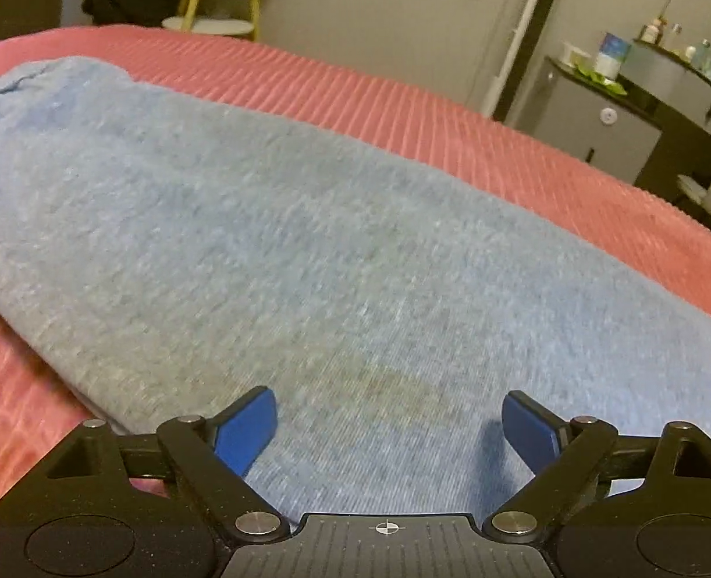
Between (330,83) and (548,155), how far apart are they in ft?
0.901

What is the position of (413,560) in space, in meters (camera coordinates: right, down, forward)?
(0.008, 0.039, 0.053)

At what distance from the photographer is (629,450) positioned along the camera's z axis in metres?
0.081

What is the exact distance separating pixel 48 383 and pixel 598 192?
53.0 centimetres

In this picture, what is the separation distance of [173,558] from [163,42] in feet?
1.982

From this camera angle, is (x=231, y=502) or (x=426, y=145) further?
(x=426, y=145)

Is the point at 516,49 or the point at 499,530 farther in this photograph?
the point at 516,49

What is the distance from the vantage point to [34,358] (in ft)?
0.491

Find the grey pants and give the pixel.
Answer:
(245, 233)

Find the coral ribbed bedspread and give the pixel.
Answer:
[434,132]

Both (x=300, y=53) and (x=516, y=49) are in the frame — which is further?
(x=300, y=53)

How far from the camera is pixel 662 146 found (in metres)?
1.191

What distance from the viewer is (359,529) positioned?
6.1cm

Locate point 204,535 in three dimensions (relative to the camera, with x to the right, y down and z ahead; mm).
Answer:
(-24, 37, 56)

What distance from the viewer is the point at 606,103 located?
3.720 ft

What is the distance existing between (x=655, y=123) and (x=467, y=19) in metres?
0.850

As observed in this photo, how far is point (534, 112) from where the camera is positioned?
1299 mm

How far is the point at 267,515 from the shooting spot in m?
0.063

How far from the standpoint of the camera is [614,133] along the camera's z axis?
1.182 meters
